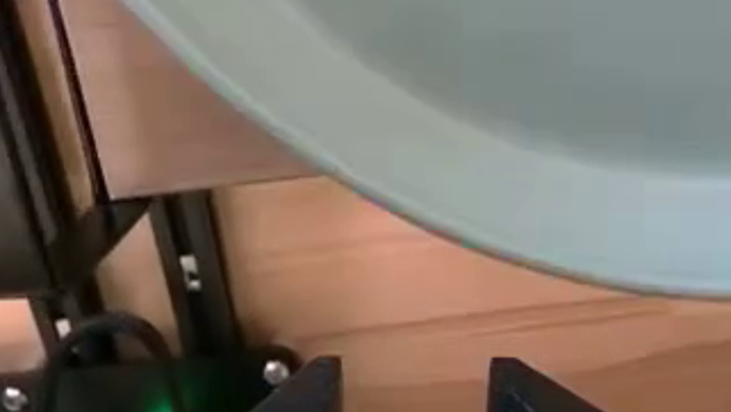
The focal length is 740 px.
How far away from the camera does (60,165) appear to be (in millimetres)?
107

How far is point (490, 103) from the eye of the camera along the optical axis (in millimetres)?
99

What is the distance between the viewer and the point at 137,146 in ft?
0.41

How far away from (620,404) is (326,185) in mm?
156

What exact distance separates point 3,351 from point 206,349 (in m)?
0.09

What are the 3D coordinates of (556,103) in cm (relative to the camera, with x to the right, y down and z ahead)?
(2.5, -1.3, 9.9)

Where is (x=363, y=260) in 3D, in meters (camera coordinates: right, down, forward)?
(-0.001, 0.022, 0.292)

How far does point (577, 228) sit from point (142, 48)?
73 mm

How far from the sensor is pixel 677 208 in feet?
0.31

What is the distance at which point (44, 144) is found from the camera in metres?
0.10

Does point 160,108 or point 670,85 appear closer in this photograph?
point 670,85

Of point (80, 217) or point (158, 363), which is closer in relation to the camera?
point (80, 217)

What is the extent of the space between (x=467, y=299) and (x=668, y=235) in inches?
8.17

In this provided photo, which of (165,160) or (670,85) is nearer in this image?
(670,85)

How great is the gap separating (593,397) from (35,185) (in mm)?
267

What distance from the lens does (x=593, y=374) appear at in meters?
0.30

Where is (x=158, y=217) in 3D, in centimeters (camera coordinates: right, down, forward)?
(-7.7, 0.5, 27.3)

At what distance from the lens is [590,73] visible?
0.328 ft

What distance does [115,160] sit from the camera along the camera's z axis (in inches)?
4.90

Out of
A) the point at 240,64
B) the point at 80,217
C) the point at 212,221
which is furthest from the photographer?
the point at 212,221

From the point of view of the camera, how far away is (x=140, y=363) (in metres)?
0.29

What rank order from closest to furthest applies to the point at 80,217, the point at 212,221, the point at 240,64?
the point at 240,64
the point at 80,217
the point at 212,221

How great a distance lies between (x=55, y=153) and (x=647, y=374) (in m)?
0.27
